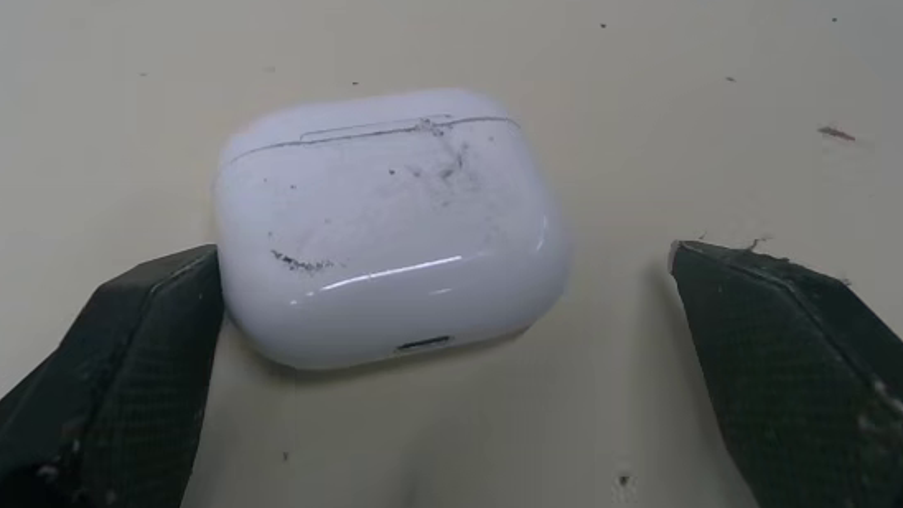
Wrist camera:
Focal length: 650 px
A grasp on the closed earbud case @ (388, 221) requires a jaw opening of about 5 cm.
